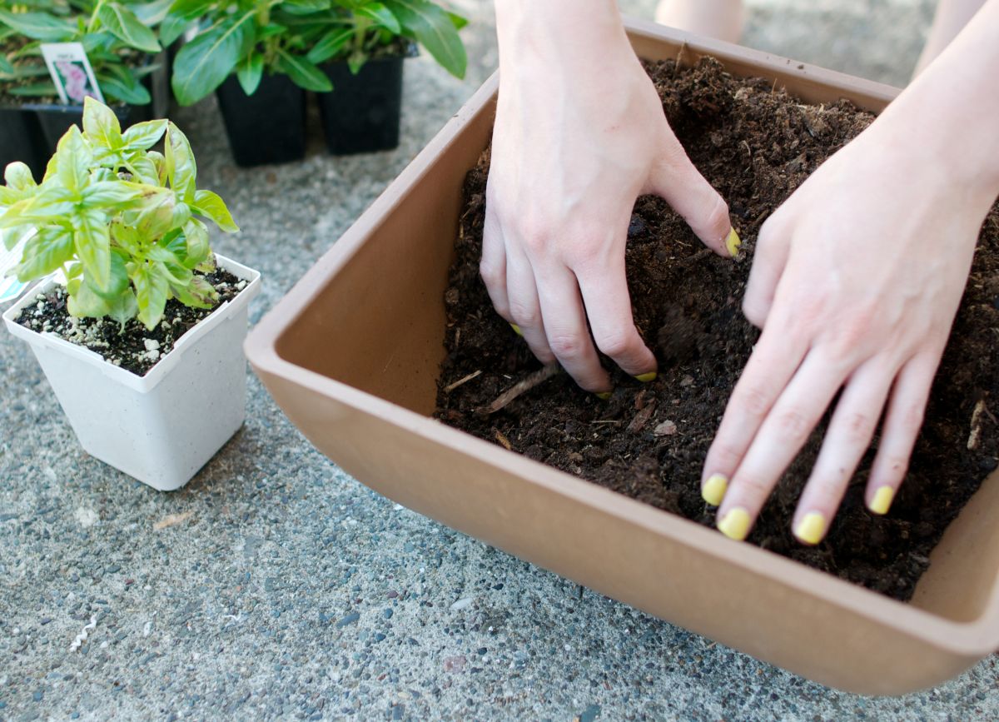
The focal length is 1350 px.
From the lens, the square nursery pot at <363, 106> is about 101 centimetres away.
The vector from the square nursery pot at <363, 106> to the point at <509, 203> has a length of 38 centimetres.
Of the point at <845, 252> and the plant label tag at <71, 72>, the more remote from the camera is the plant label tag at <71, 72>.
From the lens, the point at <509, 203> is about 66 centimetres away.
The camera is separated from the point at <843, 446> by 58 centimetres.
